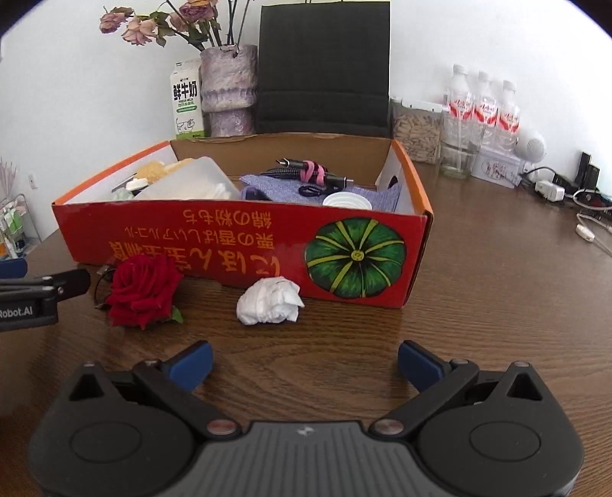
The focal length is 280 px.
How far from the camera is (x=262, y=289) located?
17.2 cm

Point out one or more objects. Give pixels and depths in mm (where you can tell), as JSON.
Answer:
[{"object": "red cardboard box", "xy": [236, 244], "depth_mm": 175}, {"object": "white lid", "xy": [345, 200]}, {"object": "jar", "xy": [416, 130], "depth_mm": 463}, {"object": "purple cloth", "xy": [284, 188], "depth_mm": 251}, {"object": "crumpled white tissue", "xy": [270, 302], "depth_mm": 164}]

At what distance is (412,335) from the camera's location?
6.71 inches

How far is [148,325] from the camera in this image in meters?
0.173

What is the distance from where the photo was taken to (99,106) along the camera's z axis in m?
0.631

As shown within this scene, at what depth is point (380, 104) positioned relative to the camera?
44.3cm

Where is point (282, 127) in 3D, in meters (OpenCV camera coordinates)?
(-0.049, -0.297, 0.513)

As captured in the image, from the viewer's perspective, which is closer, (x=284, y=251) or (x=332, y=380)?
(x=332, y=380)

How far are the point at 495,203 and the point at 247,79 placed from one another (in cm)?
52.0

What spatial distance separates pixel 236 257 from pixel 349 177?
235 mm

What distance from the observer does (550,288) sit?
204mm

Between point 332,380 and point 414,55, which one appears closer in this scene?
point 332,380

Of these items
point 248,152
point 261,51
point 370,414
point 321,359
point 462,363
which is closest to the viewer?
point 462,363

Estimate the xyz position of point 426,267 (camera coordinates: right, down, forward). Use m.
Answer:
(0.102, -0.008, 0.228)

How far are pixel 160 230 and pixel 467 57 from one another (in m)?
0.678

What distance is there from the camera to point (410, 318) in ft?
0.599

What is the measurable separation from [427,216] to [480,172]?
446mm

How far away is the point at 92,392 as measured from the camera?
66 millimetres
